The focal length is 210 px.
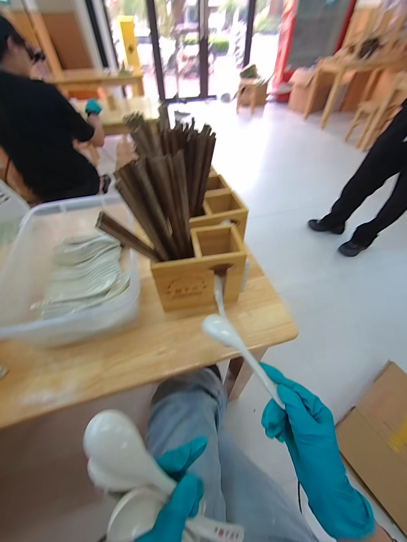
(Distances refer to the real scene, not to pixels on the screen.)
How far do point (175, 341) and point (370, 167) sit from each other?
1530 mm

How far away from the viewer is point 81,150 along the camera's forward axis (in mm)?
1139

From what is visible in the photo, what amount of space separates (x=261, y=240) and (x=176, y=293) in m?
1.805

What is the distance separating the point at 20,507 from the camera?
0.808m

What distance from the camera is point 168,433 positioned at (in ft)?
1.321

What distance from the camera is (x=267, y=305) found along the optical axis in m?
0.462

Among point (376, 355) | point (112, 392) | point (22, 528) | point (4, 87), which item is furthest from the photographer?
point (376, 355)

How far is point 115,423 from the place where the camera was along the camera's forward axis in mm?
225

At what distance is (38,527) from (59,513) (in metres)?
0.069

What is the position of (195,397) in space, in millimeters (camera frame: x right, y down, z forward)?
(-16, 262, 441)

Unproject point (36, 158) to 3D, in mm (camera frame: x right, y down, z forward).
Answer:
(-896, -601, 1145)

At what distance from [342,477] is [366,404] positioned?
2.932 ft

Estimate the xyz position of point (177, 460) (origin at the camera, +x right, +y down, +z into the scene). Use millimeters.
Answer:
(-30, 222, 251)

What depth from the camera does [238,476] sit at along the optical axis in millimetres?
428

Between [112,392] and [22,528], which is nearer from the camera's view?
[112,392]

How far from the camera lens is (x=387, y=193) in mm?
1266

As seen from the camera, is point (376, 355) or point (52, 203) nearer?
point (52, 203)

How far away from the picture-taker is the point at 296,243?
190.0cm

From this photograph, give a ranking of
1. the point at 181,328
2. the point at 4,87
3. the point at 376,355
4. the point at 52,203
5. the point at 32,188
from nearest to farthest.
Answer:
the point at 181,328
the point at 52,203
the point at 4,87
the point at 32,188
the point at 376,355

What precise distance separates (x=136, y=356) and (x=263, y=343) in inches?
9.57

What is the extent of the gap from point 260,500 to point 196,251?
0.482 metres

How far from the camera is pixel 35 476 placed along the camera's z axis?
86.1 centimetres

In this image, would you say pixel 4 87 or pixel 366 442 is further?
pixel 4 87
